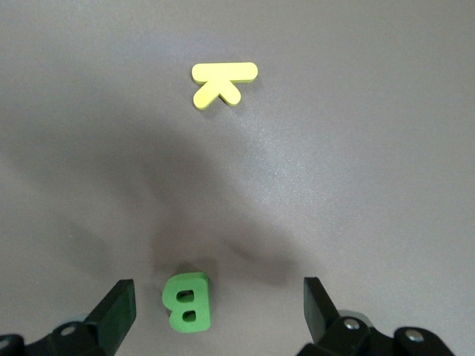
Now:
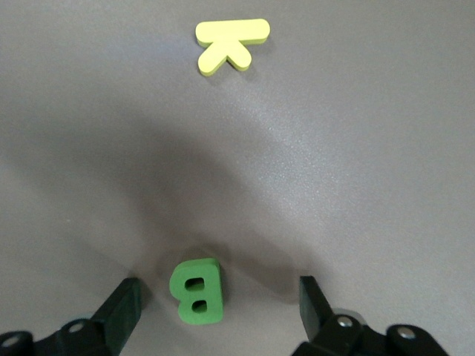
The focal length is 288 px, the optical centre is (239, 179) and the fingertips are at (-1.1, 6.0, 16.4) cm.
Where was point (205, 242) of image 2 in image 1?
[195, 257]
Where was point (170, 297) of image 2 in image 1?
[162, 307]
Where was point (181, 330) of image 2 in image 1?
[171, 337]
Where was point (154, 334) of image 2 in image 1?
[146, 341]
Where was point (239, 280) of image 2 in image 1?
[227, 291]
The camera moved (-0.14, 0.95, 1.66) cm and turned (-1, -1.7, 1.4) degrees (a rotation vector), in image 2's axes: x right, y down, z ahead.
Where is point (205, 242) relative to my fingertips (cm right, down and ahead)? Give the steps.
Match in image 1: (195, 257)
Lens distortion: small
Without the rotation = (195, 257) rotated by (1, 1.7, -1.4) degrees = (206, 252)
Shift in y = 252 - 242 = 10 px
Pixels from centre = 252 - 179 = 73 px
Depth = (focal length * move down - pixels from centre * move ahead) / shift = (288 * 0.95 - 73 * 1.66) / 10 = (273.6 - 121.18) / 10 = 152.42 / 10 = 15.2 cm
Right of the camera = (x - centre x) * depth / focal length = (205 - 239) * 15.2 / 288 = -1.8 cm
Down from the camera = (y - centre y) * depth / focal length = (242 - 179) * 15.2 / 288 = 3.3 cm
From the fingertips = (right, down, depth) - fingertips = (-1.8, 3.3, 15.2) - (-1.1, 6.0, 16.4) = (-0.7, -2.7, -1.2) cm
If I closed now, would that point be between the fingertips? no
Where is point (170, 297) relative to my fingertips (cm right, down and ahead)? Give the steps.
Match in image 1: (162, 307)
Lens distortion: small
Without the rotation = (162, 307) rotated by (1, 1.7, -1.4) degrees = (175, 302)
Shift in x = 175 - 170 = 5 px, too small to triangulate
Estimated depth ≈ 14.6 cm
Right of the camera = (x - centre x) * depth / focal length = (170 - 239) * 14.6 / 288 = -3.5 cm
Down from the camera = (y - centre y) * depth / focal length = (297 - 179) * 14.6 / 288 = 6.0 cm
From the fingertips = (right, down, depth) - fingertips = (-3.5, 6.0, 14.6) - (-1.1, 6.0, 16.4) = (-2.4, 0.0, -1.8) cm
If I closed now, would that point be between the fingertips? maybe
